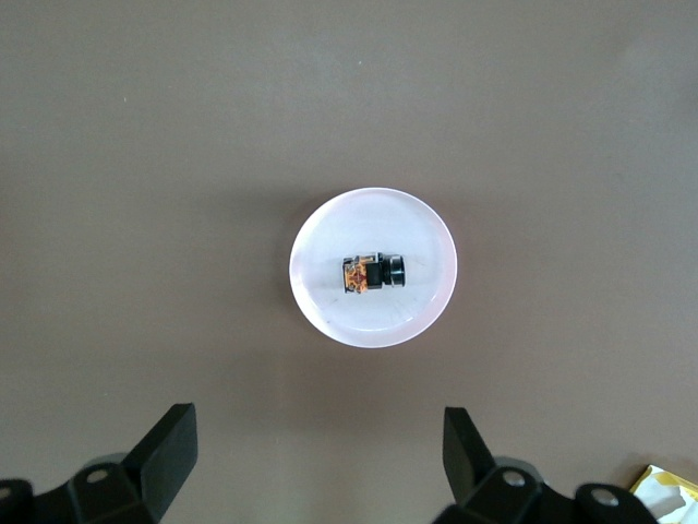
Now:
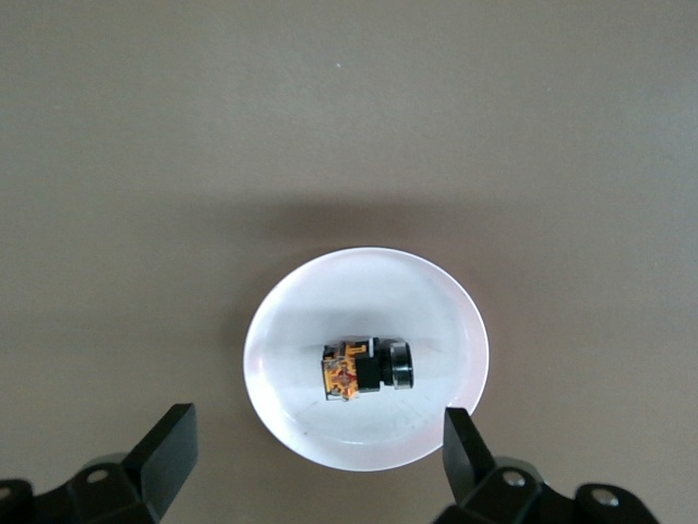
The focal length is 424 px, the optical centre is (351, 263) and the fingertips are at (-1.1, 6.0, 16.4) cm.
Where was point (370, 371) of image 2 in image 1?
[375, 273]
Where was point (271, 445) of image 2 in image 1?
[304, 329]
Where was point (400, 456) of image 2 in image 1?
[394, 338]
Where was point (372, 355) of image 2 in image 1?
[377, 262]
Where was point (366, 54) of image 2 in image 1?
[379, 55]
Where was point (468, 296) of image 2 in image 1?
[445, 226]
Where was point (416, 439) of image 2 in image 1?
[405, 328]
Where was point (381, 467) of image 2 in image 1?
[381, 345]
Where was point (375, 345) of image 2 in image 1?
[379, 257]
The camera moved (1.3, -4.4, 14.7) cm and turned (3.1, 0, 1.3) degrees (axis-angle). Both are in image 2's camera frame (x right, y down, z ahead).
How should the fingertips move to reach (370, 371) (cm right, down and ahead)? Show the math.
Match in image 1: (375, 273)
Lens distortion: small
With the camera's turn undone = (375, 273) rotated by (-3.1, 0, -1.3) degrees = (376, 295)
Shift in y = 295 - 371 = -76 px
Pixels from centre = 295 - 263 = 32 px
Depth = (focal length * move down - pixels from centre * move ahead) / shift = (424 * (-4.4) - 32 * 14.7) / (-76) = (-1865.6 - 470.4) / (-76) = -2336 / (-76) = 30.7 cm
Right of the camera = (x - centre x) * depth / focal length = (370 - 351) * 30.7 / 424 = 1.4 cm
Down from the camera = (y - centre y) * depth / focal length = (371 - 263) * 30.7 / 424 = 7.8 cm
Offset = (right, down, depth) - fingertips = (1.4, 7.8, 30.7) - (-1.1, 6.0, 16.4) = (2.5, 1.8, 14.3) cm
Is that point where the fingertips would close? no
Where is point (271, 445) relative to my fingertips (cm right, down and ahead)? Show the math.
Match in image 1: (304, 329)
Lens distortion: small
With the camera's turn undone = (304, 329) rotated by (-3.1, 0, -1.3) degrees = (305, 354)
Shift in y = 354 - 445 = -91 px
Pixels from centre = 354 - 263 = 91 px
Depth = (focal length * move down - pixels from centre * move ahead) / shift = (424 * (-4.4) - 91 * 14.7) / (-91) = (-1865.6 - 1337.7) / (-91) = -3203.3 / (-91) = 35.2 cm
Right of the camera ≈ -6.8 cm
Down from the camera ≈ 15.3 cm
Offset = (right, down, depth) - fingertips = (-6.8, 15.3, 35.2) - (-1.1, 6.0, 16.4) = (-5.7, 9.3, 18.8) cm
Is that point where the fingertips would close? no
